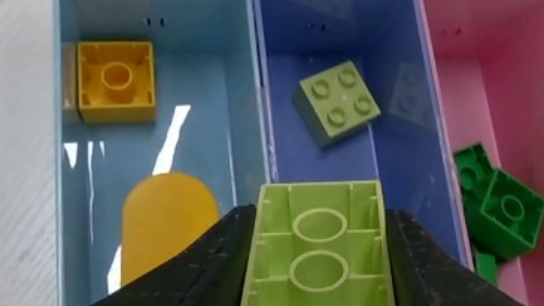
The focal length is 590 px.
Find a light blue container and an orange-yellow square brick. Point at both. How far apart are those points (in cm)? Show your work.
Light blue container: at (191, 8), depth ≈ 25.1 cm
Orange-yellow square brick: at (115, 70), depth ≈ 26.0 cm
Gap across the image ≈ 4.4 cm
Depth gap = 26.0 - 25.1 = 0.9 cm
Distance = sqrt(gap across the image^2 + depth gap^2) = sqrt(4.4^2 + 0.9^2) = 4.5 cm
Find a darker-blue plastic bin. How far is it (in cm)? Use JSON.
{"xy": [319, 21], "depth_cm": 27.6}
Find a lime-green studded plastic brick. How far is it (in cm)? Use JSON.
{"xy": [316, 269], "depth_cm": 12.7}
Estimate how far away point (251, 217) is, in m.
0.139
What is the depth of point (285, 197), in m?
0.147
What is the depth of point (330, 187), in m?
0.148
